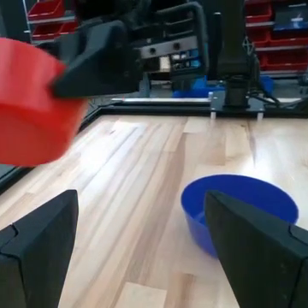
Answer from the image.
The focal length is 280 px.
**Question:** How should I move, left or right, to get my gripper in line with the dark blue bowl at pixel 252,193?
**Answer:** right

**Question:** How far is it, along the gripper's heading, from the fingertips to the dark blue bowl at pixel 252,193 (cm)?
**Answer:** 21 cm

